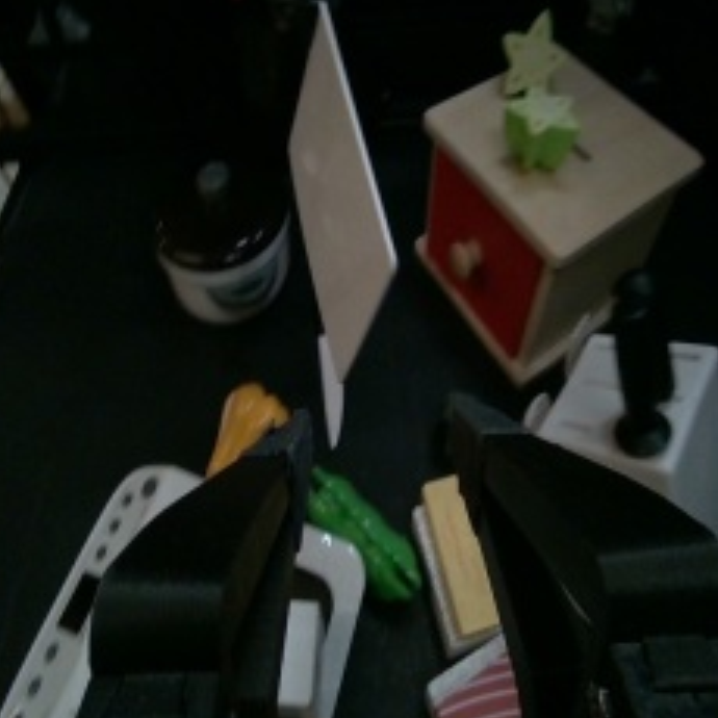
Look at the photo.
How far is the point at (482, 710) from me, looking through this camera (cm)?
From the look of it, the point at (482, 710) is 24.8 centimetres from the camera.

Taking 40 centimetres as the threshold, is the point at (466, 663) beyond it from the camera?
No.

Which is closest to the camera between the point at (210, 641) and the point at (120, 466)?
Of the point at (210, 641) and the point at (120, 466), the lower depth value goes to the point at (210, 641).

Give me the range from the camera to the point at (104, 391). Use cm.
The point at (104, 391) appears at a camera distance of 37.3 centimetres.

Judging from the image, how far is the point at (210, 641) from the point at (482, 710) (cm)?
The direct distance between the point at (210, 641) and the point at (482, 710) works out to 22.3 centimetres.

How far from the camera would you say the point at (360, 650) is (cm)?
From the viewpoint of this photo, the point at (360, 650) is 28.4 centimetres away.

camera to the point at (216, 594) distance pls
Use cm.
Seen from the camera, the point at (216, 594) lies at a depth of 7.2 centimetres.

